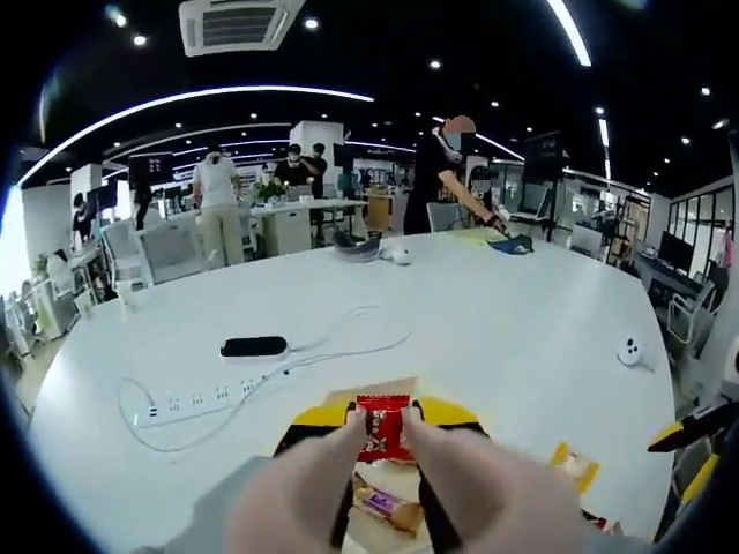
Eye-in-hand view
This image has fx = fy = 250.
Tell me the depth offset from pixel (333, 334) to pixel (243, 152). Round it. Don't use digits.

Four hundred forty-two centimetres

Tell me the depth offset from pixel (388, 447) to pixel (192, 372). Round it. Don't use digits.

Eighteen centimetres

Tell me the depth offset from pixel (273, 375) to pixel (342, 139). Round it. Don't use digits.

Four hundred seventy-six centimetres

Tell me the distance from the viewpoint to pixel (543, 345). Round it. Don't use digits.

Thirty-eight centimetres

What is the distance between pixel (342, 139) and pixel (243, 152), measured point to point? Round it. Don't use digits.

Two hundred fifty-eight centimetres

